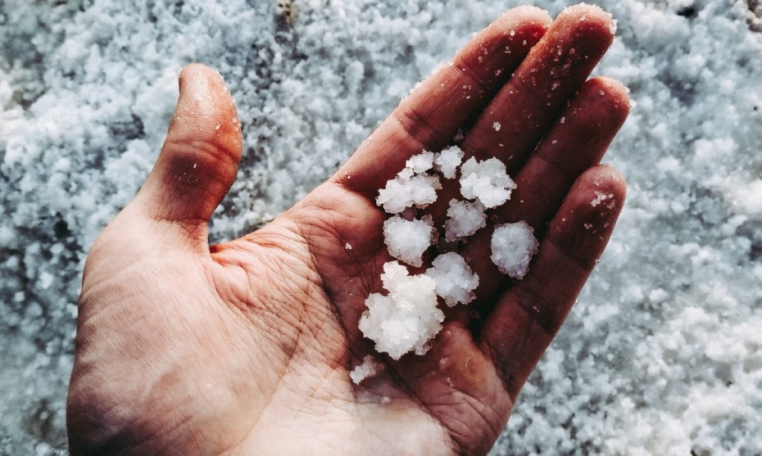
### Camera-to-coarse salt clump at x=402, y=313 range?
0.278 meters

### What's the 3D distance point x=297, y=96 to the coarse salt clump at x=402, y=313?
0.120 meters

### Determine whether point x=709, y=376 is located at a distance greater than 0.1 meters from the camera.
Yep

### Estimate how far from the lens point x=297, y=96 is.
0.351 meters

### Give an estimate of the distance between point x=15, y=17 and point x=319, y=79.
0.137 meters

